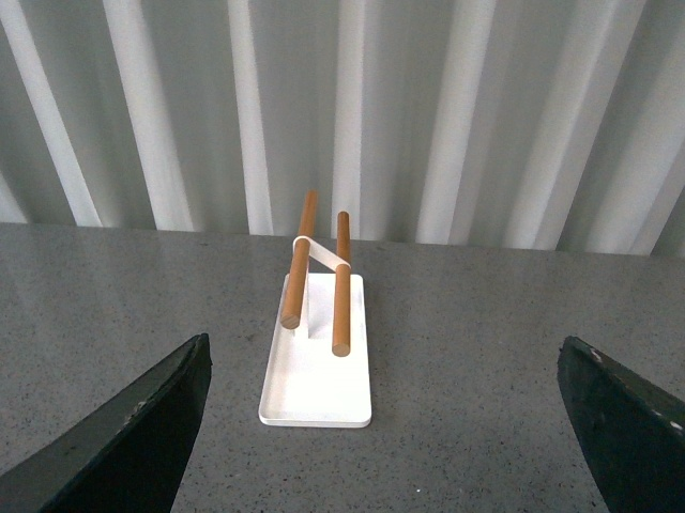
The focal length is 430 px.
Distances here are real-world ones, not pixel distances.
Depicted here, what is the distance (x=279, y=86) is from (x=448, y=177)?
0.284 meters

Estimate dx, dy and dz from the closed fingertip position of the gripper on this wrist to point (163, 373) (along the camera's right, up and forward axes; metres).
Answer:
(-0.043, 0.000, -0.020)

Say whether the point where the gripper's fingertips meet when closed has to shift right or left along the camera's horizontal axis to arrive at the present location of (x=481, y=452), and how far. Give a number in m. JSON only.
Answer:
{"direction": "right", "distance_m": 0.118}

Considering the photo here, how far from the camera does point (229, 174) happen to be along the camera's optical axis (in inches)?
27.87

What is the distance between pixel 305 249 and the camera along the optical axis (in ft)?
1.350

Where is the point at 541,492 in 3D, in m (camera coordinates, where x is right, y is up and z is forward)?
(0.167, -0.193, 0.356)

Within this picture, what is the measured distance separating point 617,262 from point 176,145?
0.731 m

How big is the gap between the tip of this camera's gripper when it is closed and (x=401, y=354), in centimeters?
40.2

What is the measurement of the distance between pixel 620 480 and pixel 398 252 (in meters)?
0.621

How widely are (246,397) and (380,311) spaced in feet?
0.678

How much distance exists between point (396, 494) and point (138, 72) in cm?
60.2

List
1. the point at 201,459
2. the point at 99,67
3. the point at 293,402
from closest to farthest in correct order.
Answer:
the point at 201,459 → the point at 293,402 → the point at 99,67

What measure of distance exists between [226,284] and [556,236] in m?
0.546

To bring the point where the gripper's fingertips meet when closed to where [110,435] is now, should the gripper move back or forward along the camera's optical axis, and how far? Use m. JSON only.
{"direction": "back", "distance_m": 0.036}

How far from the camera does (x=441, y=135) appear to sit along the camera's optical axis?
625mm

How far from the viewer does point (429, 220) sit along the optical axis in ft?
2.317

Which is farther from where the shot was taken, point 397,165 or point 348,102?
point 397,165

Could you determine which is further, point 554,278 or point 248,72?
point 554,278

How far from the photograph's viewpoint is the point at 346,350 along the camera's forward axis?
34.3cm

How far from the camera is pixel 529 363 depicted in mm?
486

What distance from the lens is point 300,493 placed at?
0.348m

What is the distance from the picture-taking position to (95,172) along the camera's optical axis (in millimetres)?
684

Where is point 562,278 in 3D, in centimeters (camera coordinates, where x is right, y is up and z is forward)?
(33.7, -2.4, 65.0)

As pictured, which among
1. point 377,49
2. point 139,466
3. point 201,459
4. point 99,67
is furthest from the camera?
point 99,67

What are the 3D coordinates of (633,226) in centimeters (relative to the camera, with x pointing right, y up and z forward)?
(47.2, 6.0, 68.7)

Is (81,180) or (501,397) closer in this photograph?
(501,397)

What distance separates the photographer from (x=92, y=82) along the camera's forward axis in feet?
2.057
